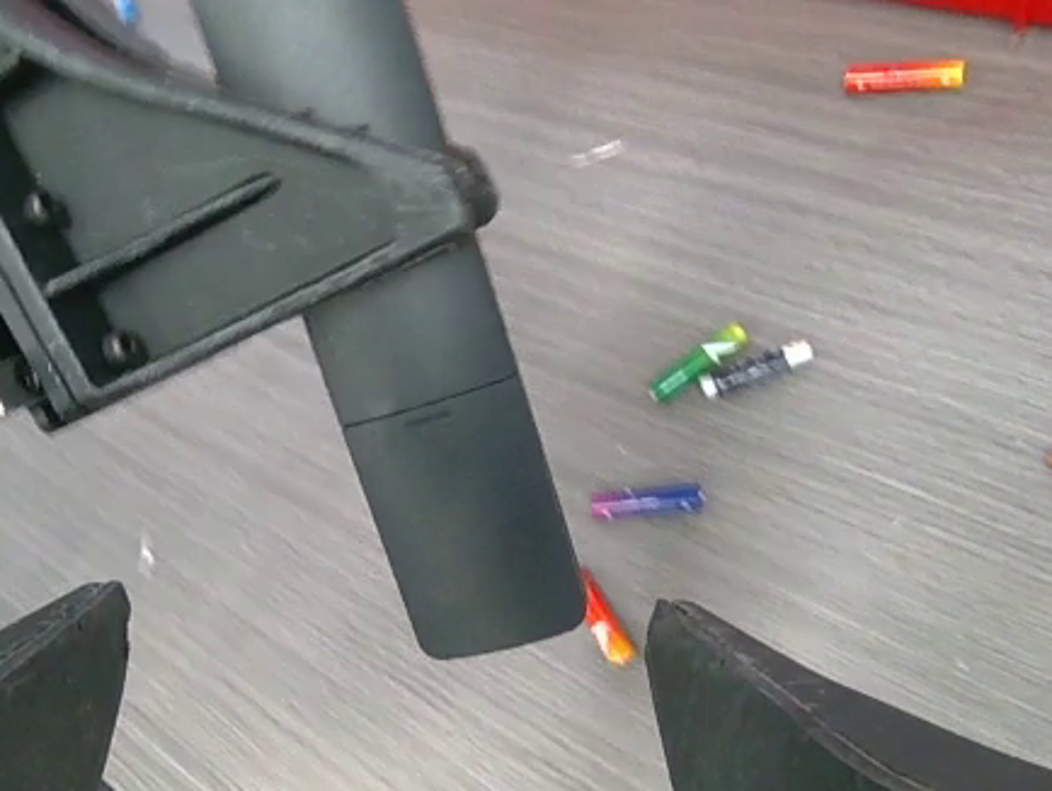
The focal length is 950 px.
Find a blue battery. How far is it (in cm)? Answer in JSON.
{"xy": [665, 498], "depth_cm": 36.7}
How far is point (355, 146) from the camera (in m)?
0.168
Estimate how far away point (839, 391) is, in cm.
36.0
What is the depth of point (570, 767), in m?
0.362
